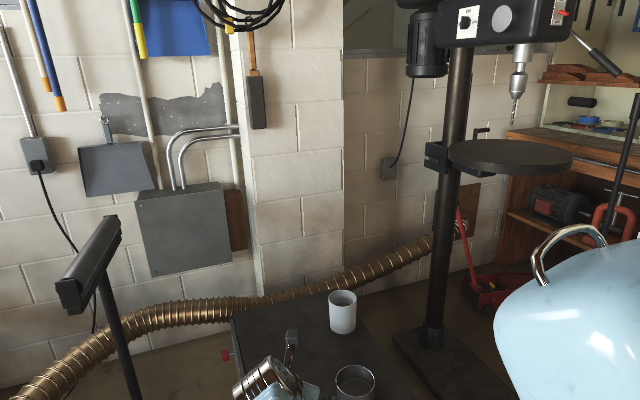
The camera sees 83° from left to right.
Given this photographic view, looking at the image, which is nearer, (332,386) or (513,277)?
(332,386)

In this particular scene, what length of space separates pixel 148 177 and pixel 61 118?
37.3cm

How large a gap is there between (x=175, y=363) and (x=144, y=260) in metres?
0.53

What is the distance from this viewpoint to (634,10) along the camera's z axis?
2.01m

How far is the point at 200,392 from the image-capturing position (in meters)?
1.60

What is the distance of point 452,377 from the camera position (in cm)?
156.0

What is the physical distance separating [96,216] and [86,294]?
0.82 metres

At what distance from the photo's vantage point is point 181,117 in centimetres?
153.0

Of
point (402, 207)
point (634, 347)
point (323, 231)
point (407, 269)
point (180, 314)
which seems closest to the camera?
point (634, 347)

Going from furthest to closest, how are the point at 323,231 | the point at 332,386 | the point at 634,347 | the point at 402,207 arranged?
the point at 402,207
the point at 323,231
the point at 332,386
the point at 634,347

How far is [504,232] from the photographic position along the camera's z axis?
2.37 meters

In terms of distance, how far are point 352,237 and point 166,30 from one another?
1.34 metres

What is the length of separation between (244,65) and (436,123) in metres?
1.14

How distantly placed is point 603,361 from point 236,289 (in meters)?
1.83

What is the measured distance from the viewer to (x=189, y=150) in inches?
62.54

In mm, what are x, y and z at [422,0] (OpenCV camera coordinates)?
(368, -716, 1292)

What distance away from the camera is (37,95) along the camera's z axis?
1337 millimetres

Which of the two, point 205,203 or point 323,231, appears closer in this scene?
point 205,203

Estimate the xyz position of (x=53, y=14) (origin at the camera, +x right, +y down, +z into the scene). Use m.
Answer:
(-0.946, -0.658, 1.277)

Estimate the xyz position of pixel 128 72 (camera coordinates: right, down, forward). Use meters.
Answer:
(-0.751, -0.500, 1.412)

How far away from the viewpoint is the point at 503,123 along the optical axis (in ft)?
7.08

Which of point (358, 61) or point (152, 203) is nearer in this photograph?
point (152, 203)

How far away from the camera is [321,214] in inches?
64.98
